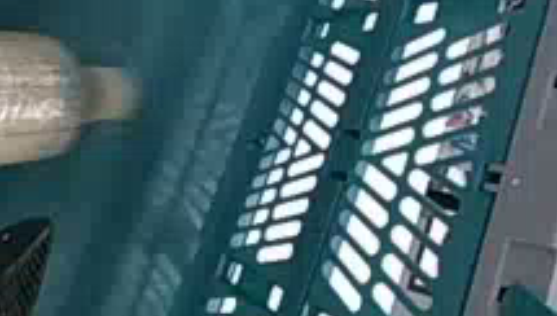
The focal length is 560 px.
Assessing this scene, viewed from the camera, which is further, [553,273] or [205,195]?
[205,195]

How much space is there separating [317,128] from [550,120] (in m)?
0.149

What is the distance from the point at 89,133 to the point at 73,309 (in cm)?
10.8

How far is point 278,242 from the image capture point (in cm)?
33.4

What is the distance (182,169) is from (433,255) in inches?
7.38

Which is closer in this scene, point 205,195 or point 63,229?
point 63,229

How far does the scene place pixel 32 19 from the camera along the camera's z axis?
318 millimetres

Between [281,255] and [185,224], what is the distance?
0.083m

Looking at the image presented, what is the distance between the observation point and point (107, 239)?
1.166 feet

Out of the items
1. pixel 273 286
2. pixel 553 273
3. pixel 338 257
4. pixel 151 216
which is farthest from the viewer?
pixel 151 216

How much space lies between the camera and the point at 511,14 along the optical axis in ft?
0.817

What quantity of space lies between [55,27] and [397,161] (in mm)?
212

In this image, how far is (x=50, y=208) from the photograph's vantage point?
33.6 cm

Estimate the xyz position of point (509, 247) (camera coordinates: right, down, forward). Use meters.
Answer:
(0.084, 0.032, 0.212)

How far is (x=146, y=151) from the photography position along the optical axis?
36.1cm

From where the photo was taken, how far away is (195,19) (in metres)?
0.368

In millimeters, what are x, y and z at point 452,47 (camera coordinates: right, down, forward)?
(84, -54, 271)

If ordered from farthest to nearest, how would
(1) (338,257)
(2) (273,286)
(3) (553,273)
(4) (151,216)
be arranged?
(4) (151,216) > (2) (273,286) > (1) (338,257) > (3) (553,273)

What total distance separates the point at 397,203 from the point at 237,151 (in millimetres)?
151

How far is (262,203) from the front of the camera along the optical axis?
0.362m

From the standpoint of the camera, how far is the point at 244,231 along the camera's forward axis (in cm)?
36.9

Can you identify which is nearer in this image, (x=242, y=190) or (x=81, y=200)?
(x=81, y=200)

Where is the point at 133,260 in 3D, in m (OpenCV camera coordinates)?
(-0.093, 0.064, 0.365)
